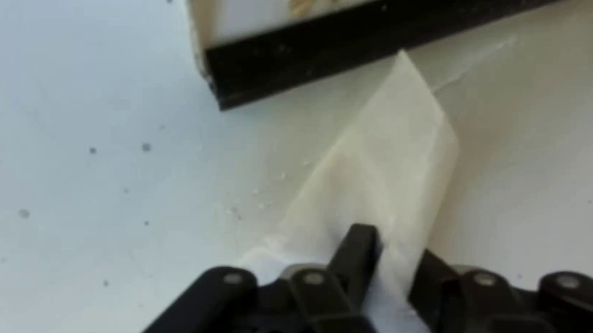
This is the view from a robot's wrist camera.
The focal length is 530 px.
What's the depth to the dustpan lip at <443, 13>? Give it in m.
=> 0.163 metres.
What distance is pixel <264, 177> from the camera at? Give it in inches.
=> 6.3 inches.
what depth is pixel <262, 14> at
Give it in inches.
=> 5.9 inches.
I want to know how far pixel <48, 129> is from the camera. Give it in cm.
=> 14.0 centimetres.
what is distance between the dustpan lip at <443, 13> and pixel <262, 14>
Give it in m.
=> 0.055 metres.
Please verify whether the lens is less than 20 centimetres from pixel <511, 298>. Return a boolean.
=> True
